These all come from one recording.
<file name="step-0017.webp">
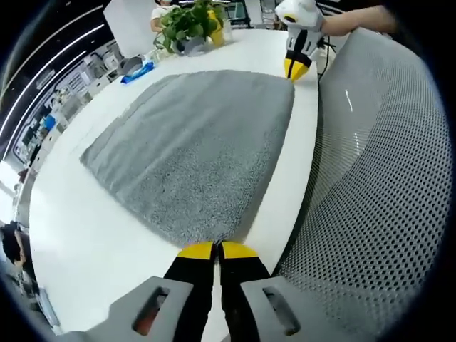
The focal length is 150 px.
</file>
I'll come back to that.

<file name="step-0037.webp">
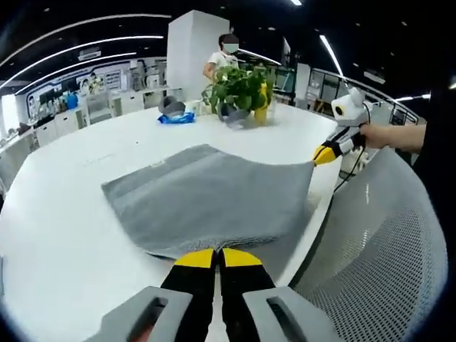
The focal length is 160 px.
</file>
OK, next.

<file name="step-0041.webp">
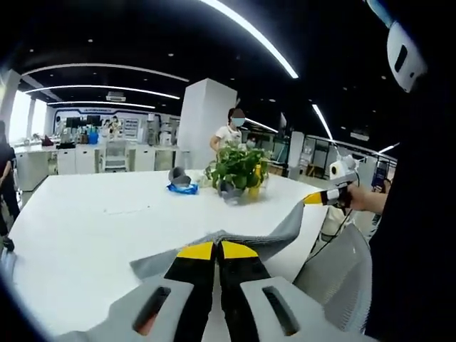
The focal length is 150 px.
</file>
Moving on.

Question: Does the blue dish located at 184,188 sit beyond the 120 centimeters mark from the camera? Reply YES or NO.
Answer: NO

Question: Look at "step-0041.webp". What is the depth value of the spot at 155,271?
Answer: Around 27.6 centimeters

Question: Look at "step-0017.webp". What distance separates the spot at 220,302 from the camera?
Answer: Around 9.6 centimeters

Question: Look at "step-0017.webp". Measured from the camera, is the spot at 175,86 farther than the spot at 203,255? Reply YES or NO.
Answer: YES

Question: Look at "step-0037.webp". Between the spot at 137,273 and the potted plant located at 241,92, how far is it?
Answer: Around 75.9 centimeters

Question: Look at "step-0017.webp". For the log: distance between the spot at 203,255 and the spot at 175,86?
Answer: Around 36.1 centimeters

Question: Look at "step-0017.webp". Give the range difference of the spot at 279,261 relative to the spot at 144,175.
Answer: Around -6.9 centimeters

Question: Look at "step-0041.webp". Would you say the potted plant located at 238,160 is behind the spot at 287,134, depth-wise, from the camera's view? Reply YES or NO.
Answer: NO

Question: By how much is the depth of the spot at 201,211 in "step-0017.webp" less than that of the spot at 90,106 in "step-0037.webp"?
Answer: 161.5 centimeters

